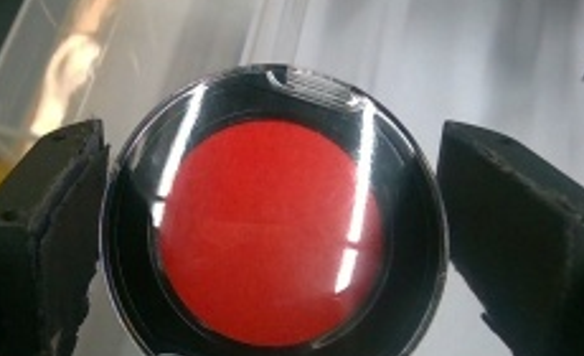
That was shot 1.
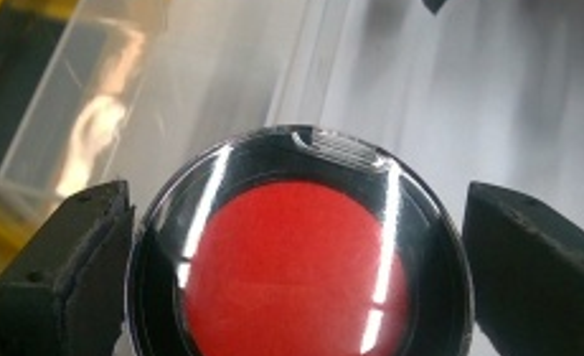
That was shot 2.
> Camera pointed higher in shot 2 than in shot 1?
Yes
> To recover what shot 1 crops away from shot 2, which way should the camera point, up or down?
Up
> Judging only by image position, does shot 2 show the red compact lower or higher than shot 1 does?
Lower
